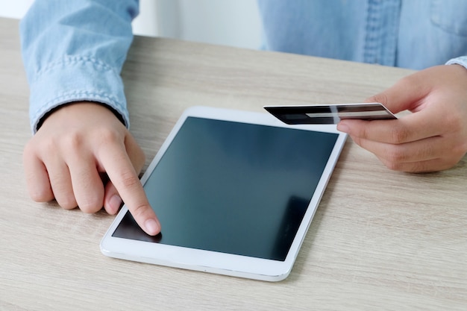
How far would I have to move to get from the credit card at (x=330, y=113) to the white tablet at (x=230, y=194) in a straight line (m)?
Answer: around 0.094m
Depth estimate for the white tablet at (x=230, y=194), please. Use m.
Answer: around 0.713m
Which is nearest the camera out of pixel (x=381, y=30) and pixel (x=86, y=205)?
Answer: pixel (x=86, y=205)
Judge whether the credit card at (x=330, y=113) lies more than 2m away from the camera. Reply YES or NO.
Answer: NO
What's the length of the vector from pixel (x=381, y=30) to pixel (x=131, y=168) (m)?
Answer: around 0.361m
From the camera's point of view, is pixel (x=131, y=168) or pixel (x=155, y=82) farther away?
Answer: pixel (x=155, y=82)
